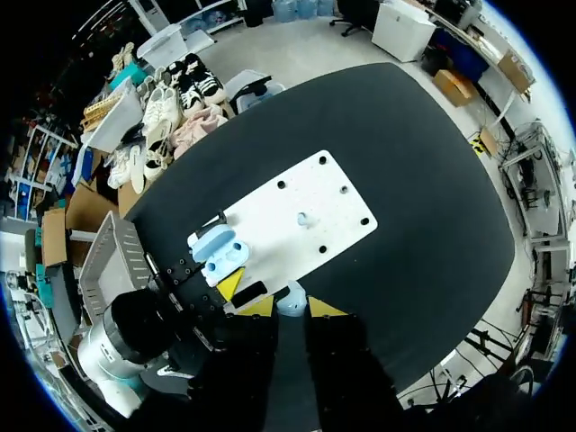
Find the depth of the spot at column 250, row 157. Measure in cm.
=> 32.6 centimeters
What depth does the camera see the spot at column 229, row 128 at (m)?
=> 0.340 meters
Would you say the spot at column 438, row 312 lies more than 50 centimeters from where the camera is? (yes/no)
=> no
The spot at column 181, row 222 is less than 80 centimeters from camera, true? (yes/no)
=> yes
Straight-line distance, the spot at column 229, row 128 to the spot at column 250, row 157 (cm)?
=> 9.4 centimeters
